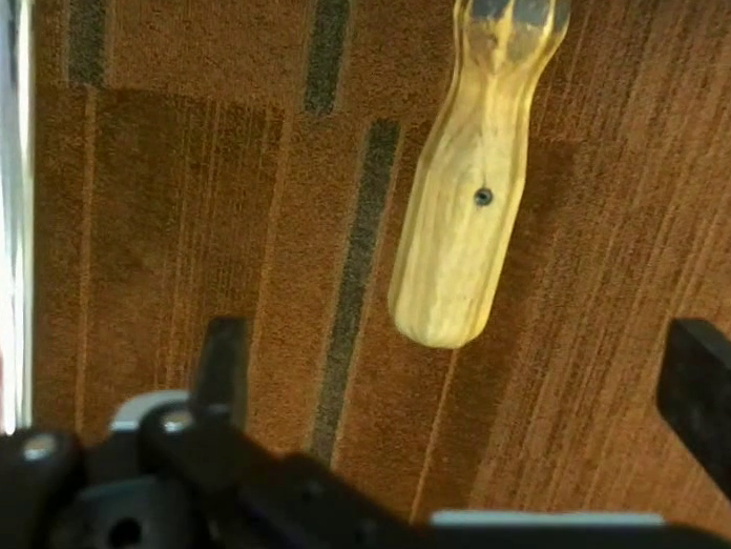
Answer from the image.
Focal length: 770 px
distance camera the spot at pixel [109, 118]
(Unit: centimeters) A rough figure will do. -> Around 104 centimeters
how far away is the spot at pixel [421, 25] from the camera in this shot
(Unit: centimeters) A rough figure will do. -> Around 108 centimeters
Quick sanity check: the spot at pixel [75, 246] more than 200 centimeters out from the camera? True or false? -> False
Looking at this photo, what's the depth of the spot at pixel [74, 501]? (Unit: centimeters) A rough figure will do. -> Around 10 centimeters
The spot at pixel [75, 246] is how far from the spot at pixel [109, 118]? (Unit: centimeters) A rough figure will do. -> Around 20 centimeters
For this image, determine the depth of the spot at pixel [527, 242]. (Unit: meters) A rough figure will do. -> Around 1.27 meters
